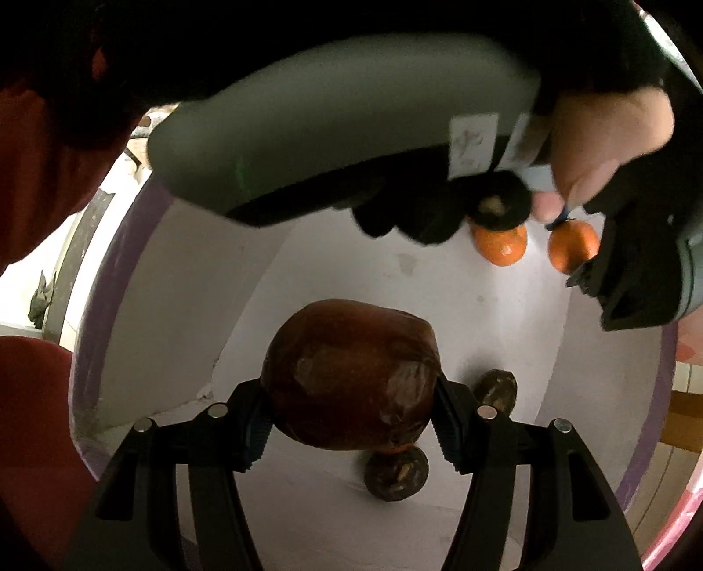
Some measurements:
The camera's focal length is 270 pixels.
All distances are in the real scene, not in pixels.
### Measure how far pixel (x=319, y=432) and pixel (x=433, y=270) are from each other.
15.4 cm

### Pixel (x=300, y=395) is how far from the camera?
8.1 cm

### Can you see whether pixel (x=319, y=432) or pixel (x=486, y=358) is farther from the camera?
Pixel (x=486, y=358)

### Find the distance between pixel (x=338, y=287) and the camera.
19.4 cm

### How far off is pixel (x=433, y=270) from whoever took this picture?
20.1 cm

